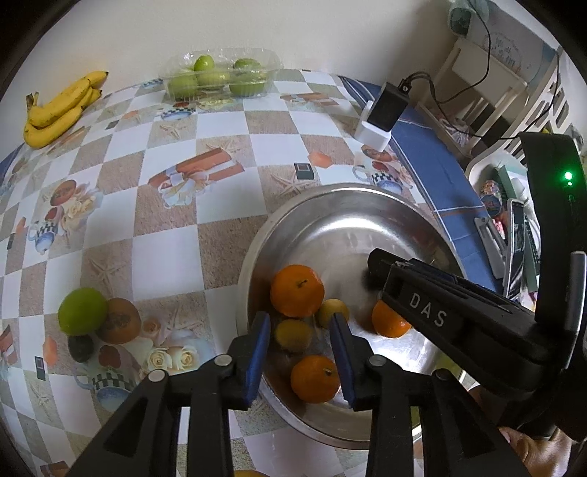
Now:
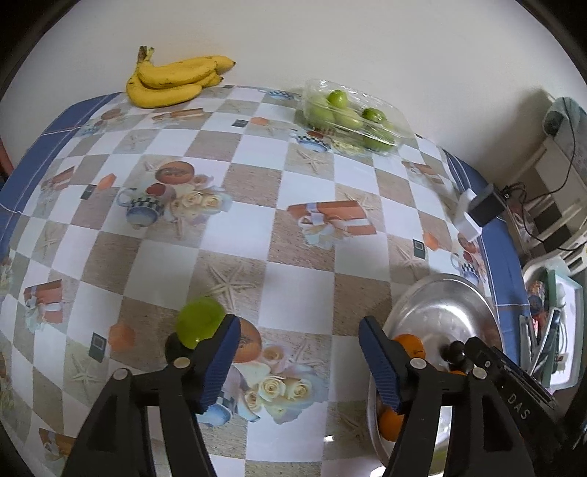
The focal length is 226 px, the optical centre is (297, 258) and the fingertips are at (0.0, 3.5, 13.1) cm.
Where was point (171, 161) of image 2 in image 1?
[60, 184]
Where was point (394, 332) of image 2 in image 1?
[275, 268]
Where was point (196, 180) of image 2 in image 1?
[77, 191]
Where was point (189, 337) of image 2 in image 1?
[73, 330]
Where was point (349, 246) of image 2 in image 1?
[212, 192]
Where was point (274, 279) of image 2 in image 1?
[140, 251]
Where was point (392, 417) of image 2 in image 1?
[303, 366]
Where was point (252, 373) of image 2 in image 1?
[139, 350]
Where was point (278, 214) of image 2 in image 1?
[140, 189]
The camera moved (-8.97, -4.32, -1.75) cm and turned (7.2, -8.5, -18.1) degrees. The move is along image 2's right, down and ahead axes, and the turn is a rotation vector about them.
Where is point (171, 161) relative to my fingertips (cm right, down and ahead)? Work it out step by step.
Match in image 1: (60, 184)
Lens distortion: too large to triangulate
Depth: about 23.9 cm
Right of the camera: about -16.3 cm
Down from the camera: about -12.5 cm
From the fingertips = (right, down, depth) - fingertips = (-16.3, -12.5, 23.9) - (0.0, 3.5, 13.1) = (-16.3, -16.0, 10.8) cm
Between the fingers? no
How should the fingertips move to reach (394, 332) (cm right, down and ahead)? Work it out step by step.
Match in image 1: (275, 268)
Lens distortion: too large to triangulate
Depth: about 19.7 cm
Right of the camera: about 9.5 cm
Down from the camera: about 7.2 cm
From the fingertips = (right, down, depth) - fingertips = (9.5, 7.2, 19.7) - (0.0, 3.5, 13.1) = (9.5, 3.7, 6.6) cm
Between the fingers? no
